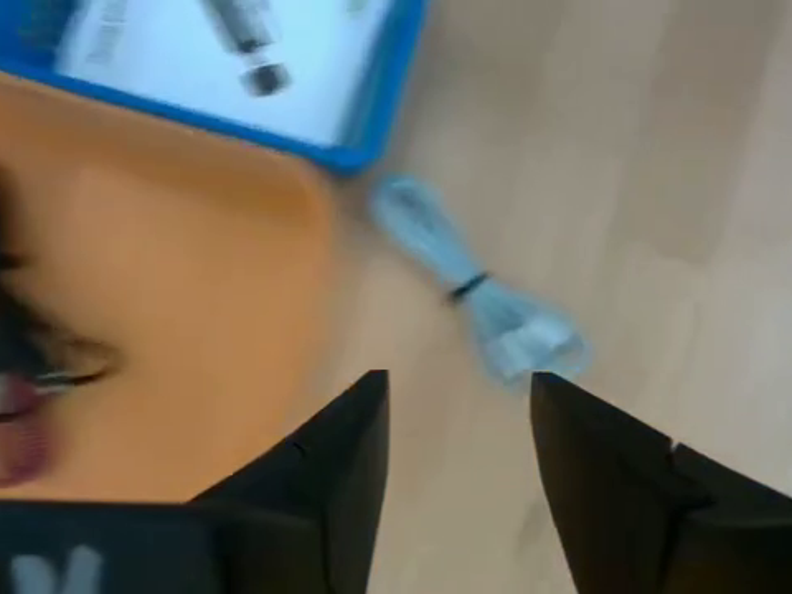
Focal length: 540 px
Operator question: how far should I jog the arm left/right and up/down to center on the blue basket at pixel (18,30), in mm?
149 mm left; 83 mm up.

Depth to the blue basket, please. Give it in mm.
194 mm.

